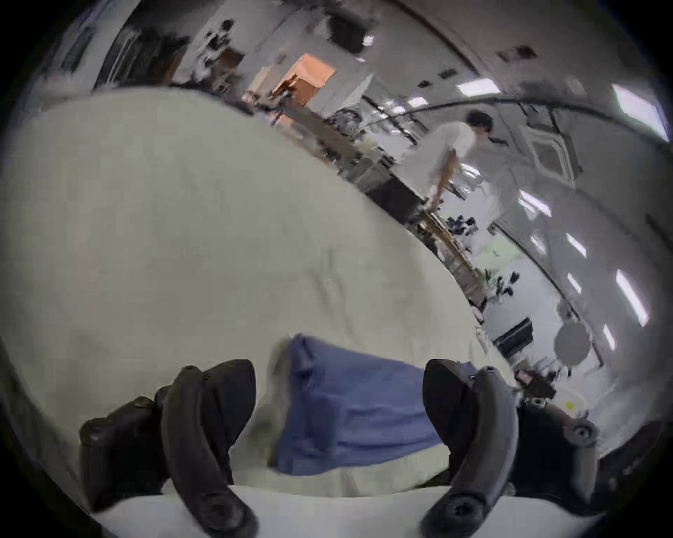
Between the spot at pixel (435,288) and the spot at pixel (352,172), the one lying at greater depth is the spot at pixel (352,172).
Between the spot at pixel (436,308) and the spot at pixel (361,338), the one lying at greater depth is the spot at pixel (436,308).
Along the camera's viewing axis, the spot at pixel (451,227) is 426.2 cm out.
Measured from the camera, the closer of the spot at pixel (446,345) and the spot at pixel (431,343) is the spot at pixel (431,343).
